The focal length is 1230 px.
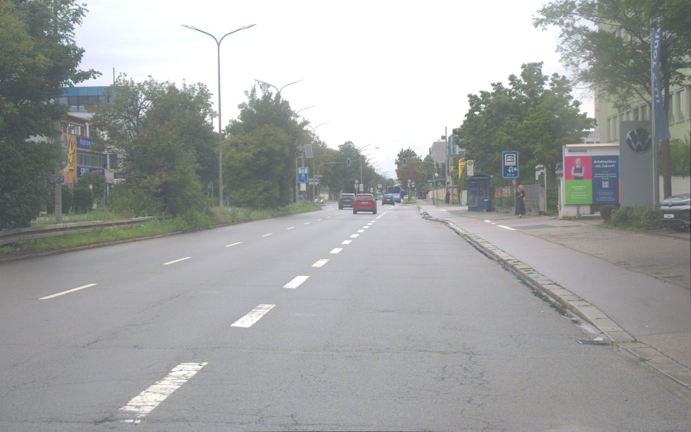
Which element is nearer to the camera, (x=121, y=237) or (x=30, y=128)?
(x=30, y=128)

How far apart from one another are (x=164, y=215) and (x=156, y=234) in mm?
4382

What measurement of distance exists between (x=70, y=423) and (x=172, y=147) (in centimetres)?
3792

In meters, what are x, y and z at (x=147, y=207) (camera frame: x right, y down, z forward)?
(-6.98, -0.16, 44.09)

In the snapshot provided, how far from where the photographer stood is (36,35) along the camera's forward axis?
82.2 feet

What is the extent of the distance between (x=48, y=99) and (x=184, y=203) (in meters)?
19.0

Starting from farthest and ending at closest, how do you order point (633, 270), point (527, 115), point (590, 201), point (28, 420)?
point (527, 115) → point (590, 201) → point (633, 270) → point (28, 420)

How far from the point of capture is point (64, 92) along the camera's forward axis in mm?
28995

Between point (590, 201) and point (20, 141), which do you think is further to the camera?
point (590, 201)

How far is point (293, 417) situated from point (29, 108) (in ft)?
68.7

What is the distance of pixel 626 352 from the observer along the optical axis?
12.6m

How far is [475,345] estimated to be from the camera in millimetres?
12921

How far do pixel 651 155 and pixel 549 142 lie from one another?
962 inches

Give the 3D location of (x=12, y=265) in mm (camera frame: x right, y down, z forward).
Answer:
(-6651, 1084, 24786)

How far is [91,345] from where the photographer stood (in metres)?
12.2

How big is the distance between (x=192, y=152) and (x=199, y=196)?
9.50 feet

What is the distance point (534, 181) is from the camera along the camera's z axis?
240 feet

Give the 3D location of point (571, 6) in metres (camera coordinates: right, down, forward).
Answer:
(7.54, -6.73, 40.72)

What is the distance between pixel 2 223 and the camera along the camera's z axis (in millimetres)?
27873

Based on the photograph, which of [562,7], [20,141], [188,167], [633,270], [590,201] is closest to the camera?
[633,270]

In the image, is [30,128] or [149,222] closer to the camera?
[30,128]

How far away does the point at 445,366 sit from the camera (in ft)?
36.9

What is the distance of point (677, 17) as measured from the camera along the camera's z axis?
2197 centimetres
